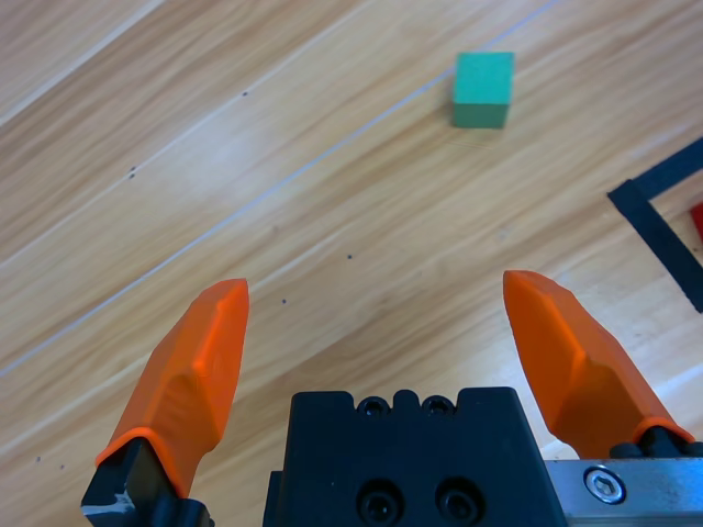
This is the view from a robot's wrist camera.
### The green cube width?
0.041 m

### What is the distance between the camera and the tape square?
0.306 m

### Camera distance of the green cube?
0.308 m

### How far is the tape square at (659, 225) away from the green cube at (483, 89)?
0.159 m

